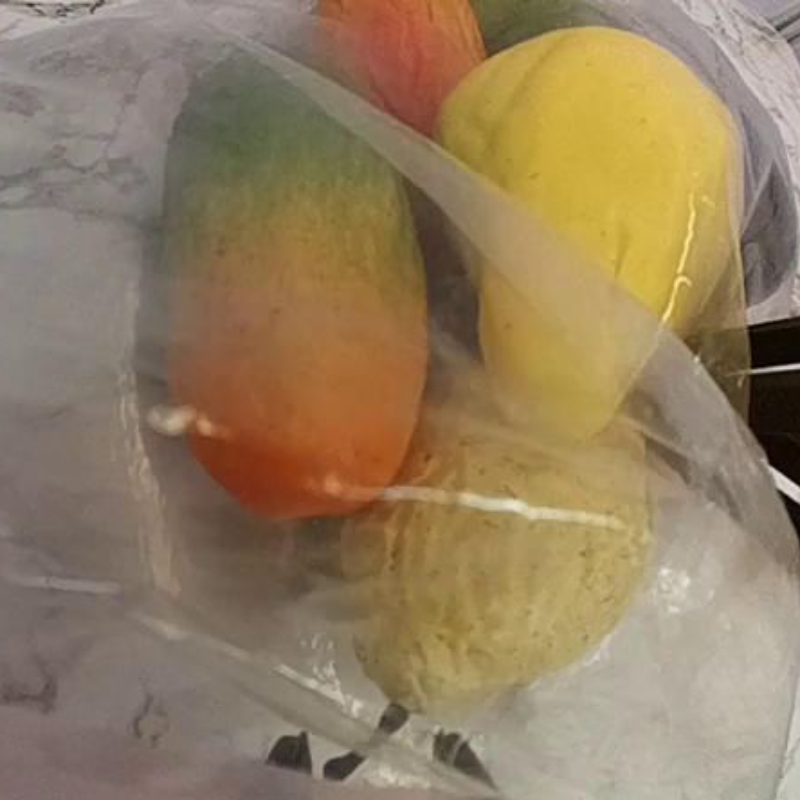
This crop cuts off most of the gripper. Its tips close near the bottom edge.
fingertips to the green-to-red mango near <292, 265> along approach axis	40 millimeters.
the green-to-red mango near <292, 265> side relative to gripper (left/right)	Left.
